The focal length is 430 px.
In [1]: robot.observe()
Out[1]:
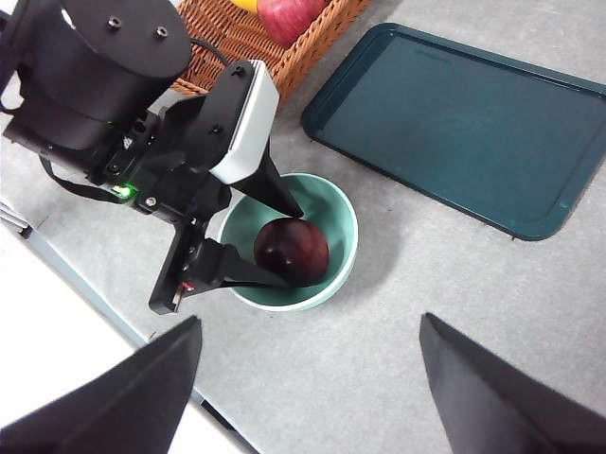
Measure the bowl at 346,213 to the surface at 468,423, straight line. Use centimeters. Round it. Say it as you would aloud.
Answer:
twenty-six centimetres
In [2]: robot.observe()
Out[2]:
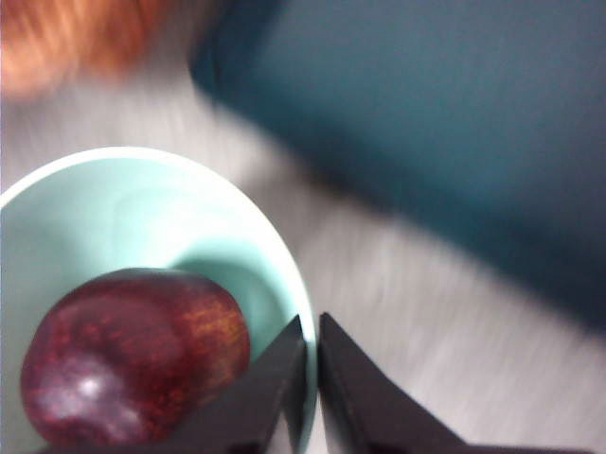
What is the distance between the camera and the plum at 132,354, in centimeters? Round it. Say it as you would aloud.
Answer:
twelve centimetres
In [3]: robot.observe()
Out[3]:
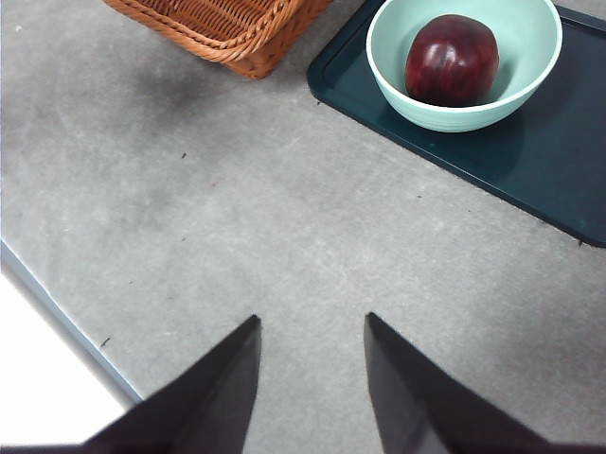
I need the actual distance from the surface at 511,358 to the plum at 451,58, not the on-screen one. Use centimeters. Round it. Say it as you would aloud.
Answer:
nineteen centimetres
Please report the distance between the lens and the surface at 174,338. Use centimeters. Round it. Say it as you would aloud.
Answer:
thirty centimetres
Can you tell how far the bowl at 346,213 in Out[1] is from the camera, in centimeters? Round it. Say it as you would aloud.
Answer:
thirty-five centimetres
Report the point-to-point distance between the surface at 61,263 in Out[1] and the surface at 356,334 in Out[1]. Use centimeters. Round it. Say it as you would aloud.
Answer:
thirty-four centimetres
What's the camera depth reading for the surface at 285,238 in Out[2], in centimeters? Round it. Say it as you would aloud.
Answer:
twenty centimetres
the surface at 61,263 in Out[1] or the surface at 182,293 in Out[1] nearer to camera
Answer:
the surface at 182,293 in Out[1]
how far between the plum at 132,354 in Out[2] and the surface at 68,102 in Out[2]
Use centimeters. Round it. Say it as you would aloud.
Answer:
eighteen centimetres
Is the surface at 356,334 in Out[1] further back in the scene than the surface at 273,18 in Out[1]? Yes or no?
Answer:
no
